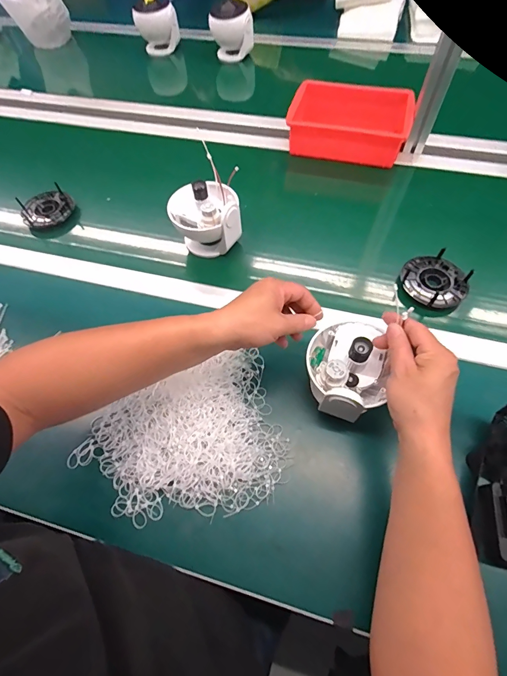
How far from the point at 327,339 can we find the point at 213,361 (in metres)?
0.16

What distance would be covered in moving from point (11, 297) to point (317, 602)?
2.073 ft

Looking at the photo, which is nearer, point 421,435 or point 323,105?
point 421,435

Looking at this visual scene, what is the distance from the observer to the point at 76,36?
3.606ft

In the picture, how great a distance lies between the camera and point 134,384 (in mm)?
368

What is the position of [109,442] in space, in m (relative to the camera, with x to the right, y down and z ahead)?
(-0.190, 0.138, 0.445)

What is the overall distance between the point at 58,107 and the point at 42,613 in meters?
1.08

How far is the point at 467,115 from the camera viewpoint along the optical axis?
1.04 meters

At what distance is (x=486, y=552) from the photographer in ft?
1.19

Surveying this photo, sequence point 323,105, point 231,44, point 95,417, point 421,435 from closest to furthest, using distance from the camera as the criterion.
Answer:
point 421,435 → point 95,417 → point 323,105 → point 231,44

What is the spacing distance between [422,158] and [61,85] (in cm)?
122.6

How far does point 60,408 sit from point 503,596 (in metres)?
0.51

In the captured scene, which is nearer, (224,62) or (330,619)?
(330,619)

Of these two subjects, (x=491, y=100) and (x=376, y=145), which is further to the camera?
(x=491, y=100)

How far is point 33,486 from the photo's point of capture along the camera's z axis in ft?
1.35

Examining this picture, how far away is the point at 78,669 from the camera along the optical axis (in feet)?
0.65

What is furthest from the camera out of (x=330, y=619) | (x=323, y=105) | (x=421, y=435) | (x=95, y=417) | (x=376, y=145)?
(x=323, y=105)

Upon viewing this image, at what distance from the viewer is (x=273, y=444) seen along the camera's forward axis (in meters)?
0.43

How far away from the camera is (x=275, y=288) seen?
15.03 inches

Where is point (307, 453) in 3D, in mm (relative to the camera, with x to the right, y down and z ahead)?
(70, 149, 435)

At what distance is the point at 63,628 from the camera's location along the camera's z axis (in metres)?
0.22

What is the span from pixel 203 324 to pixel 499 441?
1.216 ft

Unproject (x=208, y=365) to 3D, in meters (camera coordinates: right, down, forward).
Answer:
(-0.062, 0.038, 0.463)
